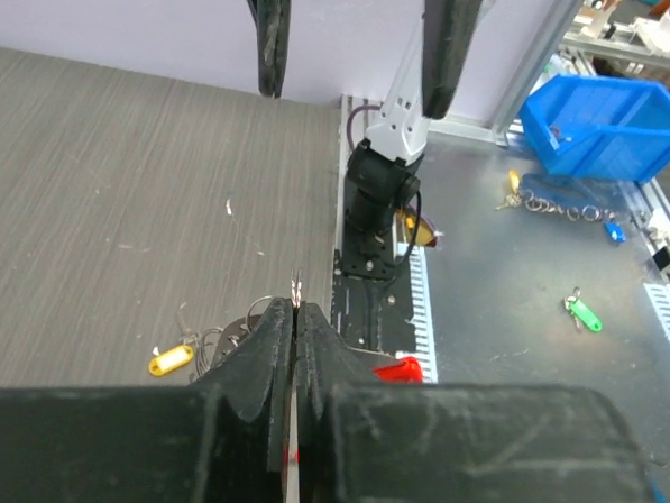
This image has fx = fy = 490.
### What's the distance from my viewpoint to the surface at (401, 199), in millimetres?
599 millimetres

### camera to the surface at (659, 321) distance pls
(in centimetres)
70.6 centimetres

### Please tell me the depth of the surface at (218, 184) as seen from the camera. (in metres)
0.695 metres

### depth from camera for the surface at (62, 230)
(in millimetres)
586 millimetres

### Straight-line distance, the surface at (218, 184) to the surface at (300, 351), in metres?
0.629 metres

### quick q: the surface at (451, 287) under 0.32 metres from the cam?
nope

